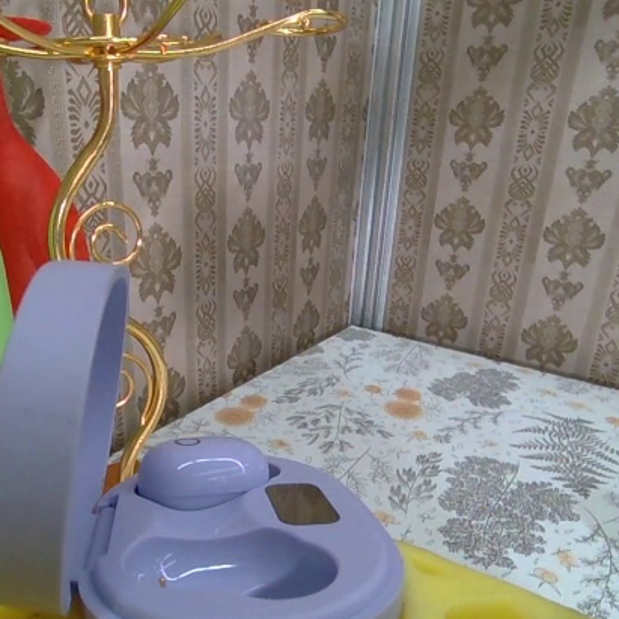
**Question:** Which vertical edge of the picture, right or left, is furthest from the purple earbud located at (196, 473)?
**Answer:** right

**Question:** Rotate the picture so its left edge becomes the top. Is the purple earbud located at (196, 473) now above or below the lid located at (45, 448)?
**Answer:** below

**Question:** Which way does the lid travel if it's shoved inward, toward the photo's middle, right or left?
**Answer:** right

